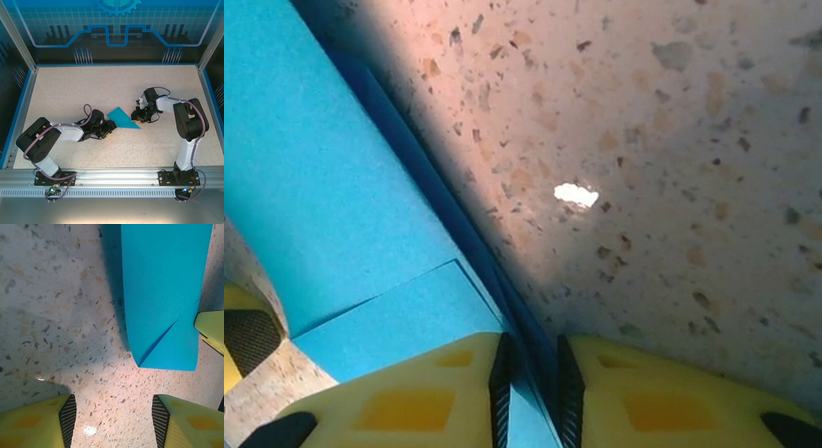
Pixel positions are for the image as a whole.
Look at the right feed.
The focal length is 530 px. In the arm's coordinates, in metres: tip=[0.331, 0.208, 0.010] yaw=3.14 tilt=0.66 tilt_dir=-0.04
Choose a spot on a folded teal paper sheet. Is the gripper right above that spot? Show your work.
Folded teal paper sheet: at (257, 103)
Going straight down, the gripper lands at: (537, 356)
Offset right in the picture ≈ -0.080 m
Offset up in the picture ≈ 0.033 m
Picture right, in the arm's axes = (cos(yaw), sin(yaw)) = (cos(3.14), sin(3.14)) = (-1.000, 0.002)
Picture up, in the arm's axes = (-sin(yaw), cos(yaw)) = (-0.002, -1.000)
Move = offset right × picture right + offset up × picture up = -0.080 × (-1.000, 0.002) + 0.033 × (-0.002, -1.000) = (0.080, -0.033) m
Goal = tip + move = (0.331, 0.208) + (0.080, -0.033) = (0.411, 0.175) m
Length of the move = √(0.080² + (-0.033)²) = 0.087 m
Lined up (within 0.02 m)? 0.087 ≥ 0.02, so no
